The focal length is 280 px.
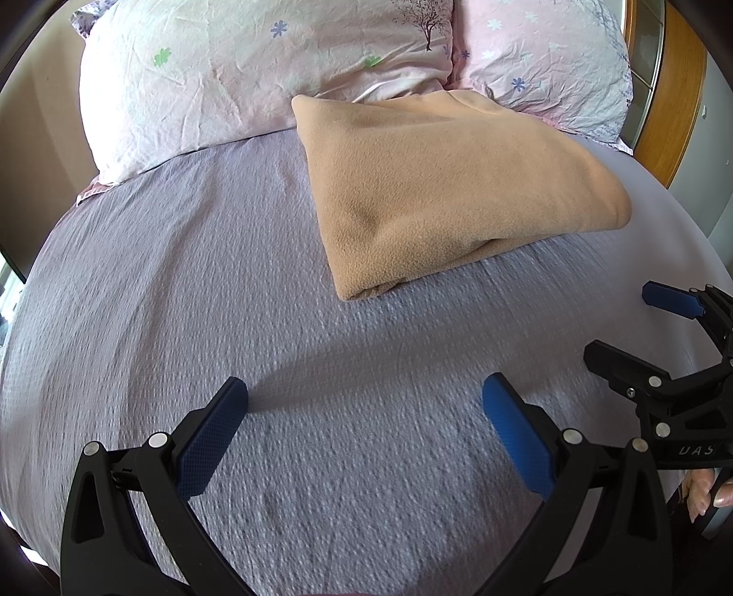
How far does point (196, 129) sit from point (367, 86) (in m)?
0.213

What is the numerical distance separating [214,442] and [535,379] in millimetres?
149

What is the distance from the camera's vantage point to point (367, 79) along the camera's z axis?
0.890ft

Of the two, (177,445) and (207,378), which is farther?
(207,378)

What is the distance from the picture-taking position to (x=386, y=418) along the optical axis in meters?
0.113

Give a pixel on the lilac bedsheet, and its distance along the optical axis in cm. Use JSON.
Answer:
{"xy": [192, 275], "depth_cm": 15.9}

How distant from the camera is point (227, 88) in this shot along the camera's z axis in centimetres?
22.2

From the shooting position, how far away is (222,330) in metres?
0.137

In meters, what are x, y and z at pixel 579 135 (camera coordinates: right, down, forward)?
(0.452, -0.347, 0.391)

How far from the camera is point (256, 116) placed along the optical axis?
0.261m

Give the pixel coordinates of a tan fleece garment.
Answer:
[440,192]

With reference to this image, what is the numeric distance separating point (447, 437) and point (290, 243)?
0.141 m

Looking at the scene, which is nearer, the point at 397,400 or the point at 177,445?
the point at 177,445

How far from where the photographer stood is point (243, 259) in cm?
16.6

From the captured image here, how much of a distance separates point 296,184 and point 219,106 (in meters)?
0.167

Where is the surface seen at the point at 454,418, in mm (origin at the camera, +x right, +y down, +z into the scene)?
(39, 52, 113)

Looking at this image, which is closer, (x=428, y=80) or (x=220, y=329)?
(x=220, y=329)

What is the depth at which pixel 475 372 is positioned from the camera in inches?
4.94

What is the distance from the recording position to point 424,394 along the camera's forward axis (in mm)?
119
